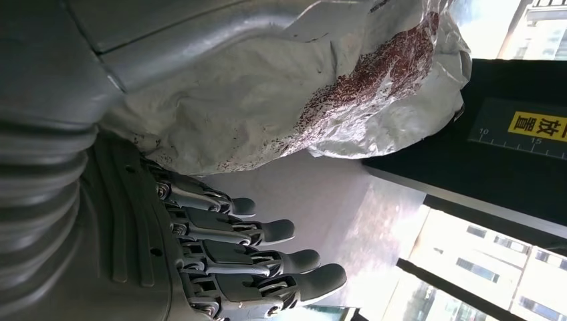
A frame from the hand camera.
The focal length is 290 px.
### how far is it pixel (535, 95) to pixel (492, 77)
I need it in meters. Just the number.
0.038

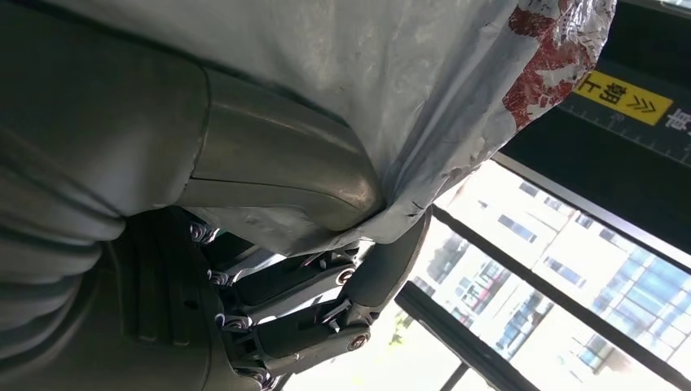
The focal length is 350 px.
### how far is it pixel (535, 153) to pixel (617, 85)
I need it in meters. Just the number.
0.070

